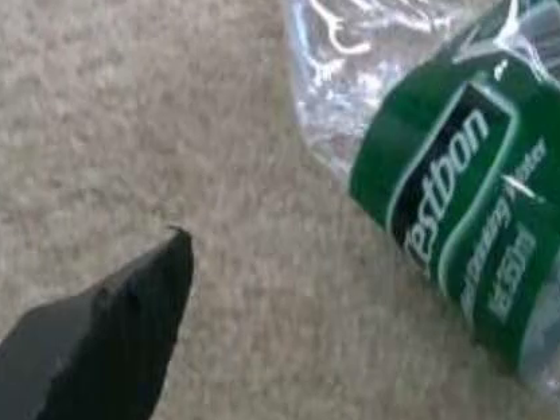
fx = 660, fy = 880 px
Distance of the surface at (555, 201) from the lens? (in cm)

I'd estimate 13.1 centimetres.

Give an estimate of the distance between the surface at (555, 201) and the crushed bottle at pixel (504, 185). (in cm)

It comes to 1.2 centimetres.

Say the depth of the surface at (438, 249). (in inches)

Looks like 5.8 inches.

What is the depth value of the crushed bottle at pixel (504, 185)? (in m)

About 0.138 metres from the camera.

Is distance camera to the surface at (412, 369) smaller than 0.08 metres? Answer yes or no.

No.

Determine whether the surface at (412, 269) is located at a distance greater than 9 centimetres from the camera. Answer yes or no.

Yes.

